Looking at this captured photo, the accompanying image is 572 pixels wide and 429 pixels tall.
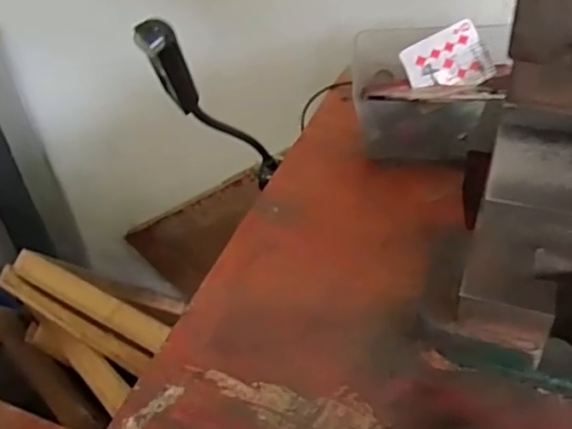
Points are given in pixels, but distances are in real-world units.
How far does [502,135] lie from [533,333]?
0.124 meters

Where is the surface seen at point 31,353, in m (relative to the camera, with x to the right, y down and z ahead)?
(-0.330, 0.179, 0.811)

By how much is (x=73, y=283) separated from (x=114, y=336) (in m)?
0.076

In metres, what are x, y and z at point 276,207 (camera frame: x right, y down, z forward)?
(-0.008, -0.006, 0.498)

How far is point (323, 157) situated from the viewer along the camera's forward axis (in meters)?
0.546

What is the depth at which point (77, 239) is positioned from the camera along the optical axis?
110.3 cm

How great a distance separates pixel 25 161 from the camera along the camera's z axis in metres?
0.956

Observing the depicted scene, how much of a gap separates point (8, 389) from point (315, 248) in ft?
2.642

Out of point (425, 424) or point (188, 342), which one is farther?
point (188, 342)

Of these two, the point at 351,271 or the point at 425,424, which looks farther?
the point at 351,271

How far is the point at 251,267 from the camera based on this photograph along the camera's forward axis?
452 mm

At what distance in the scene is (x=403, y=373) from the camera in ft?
1.216

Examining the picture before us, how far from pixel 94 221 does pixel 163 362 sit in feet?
2.434

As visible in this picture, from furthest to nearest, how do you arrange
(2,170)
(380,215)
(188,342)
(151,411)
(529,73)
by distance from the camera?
1. (2,170)
2. (380,215)
3. (188,342)
4. (151,411)
5. (529,73)

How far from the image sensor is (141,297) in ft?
3.322

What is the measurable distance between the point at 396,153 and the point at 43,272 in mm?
440

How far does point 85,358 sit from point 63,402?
0.087 meters

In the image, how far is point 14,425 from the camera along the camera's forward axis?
0.611 meters

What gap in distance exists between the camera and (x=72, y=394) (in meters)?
0.759

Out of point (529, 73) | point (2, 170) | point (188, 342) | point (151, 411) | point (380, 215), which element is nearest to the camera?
point (529, 73)

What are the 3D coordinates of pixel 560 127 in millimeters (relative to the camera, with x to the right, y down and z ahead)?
(157, -50, 352)

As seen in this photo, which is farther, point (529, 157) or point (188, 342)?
point (188, 342)

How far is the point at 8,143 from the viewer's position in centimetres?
92.3
